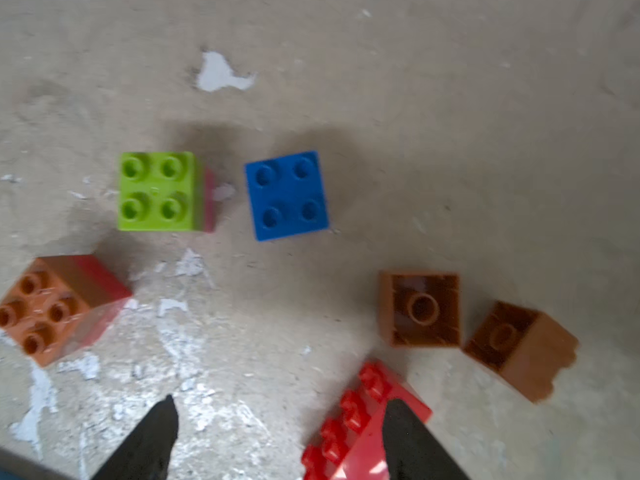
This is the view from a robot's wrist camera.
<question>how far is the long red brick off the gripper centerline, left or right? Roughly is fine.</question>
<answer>0.03 m right</answer>
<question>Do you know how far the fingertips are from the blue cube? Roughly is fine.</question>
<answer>0.08 m</answer>
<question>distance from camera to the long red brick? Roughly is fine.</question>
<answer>0.14 m</answer>
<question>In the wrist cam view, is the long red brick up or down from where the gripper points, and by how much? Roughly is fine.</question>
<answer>0.06 m down</answer>
